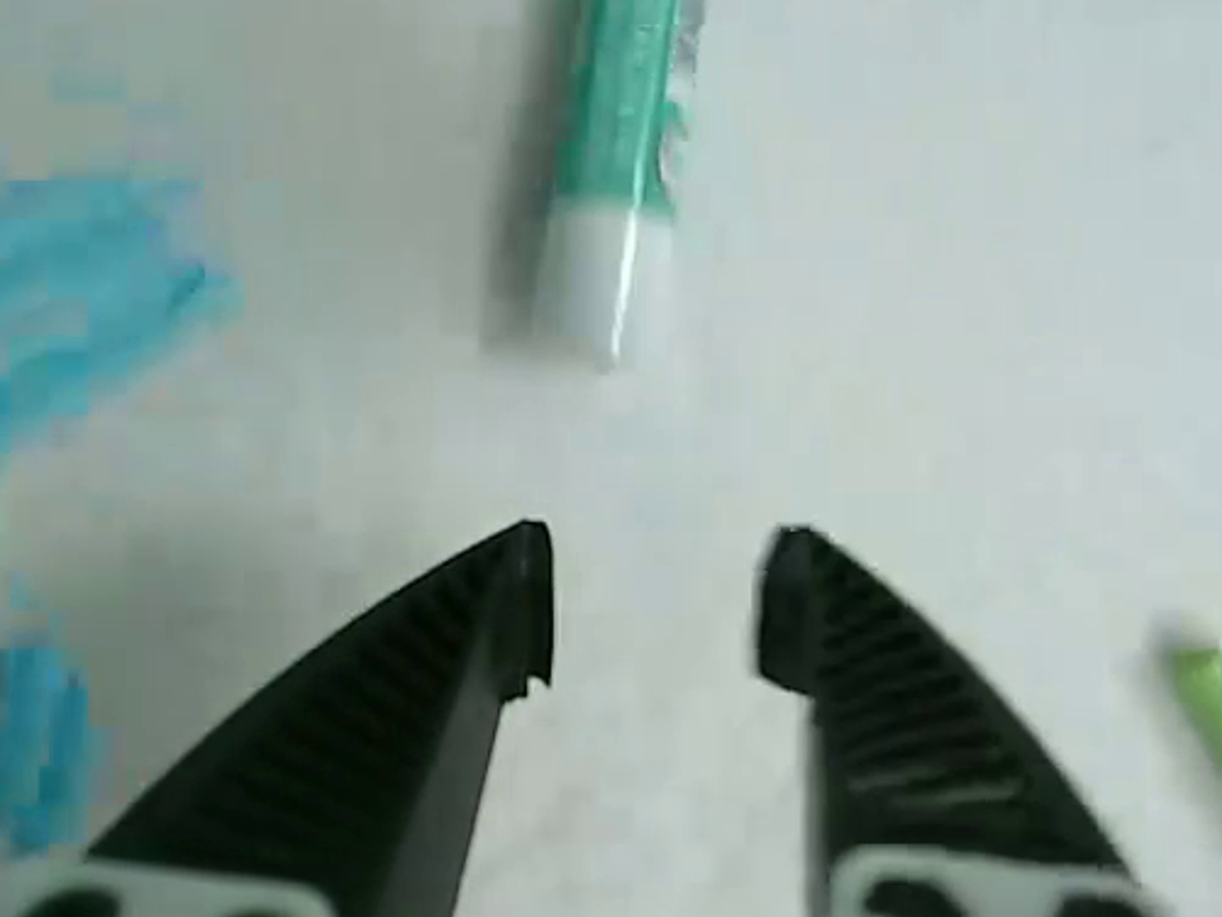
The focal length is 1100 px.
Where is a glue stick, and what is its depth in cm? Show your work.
Location: (635, 49)
Edge pixels: (571, 84), (692, 103)
Size in pixels = √((692 − 571)² + (103 − 84)²) = 122 px
Physical size ≈ 2.1 cm
Depth = focal length × physical size ÷ size in pixels = 1100 × 2.1 ÷ 122 = 18.9 cm
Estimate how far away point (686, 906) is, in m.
0.187
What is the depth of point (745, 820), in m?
0.189
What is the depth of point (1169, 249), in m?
0.196
